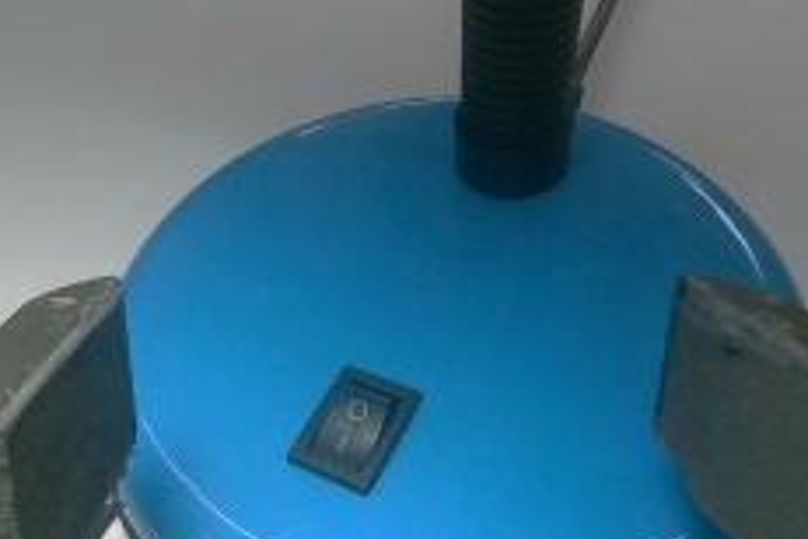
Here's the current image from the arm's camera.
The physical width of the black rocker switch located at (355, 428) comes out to 0.014 meters.
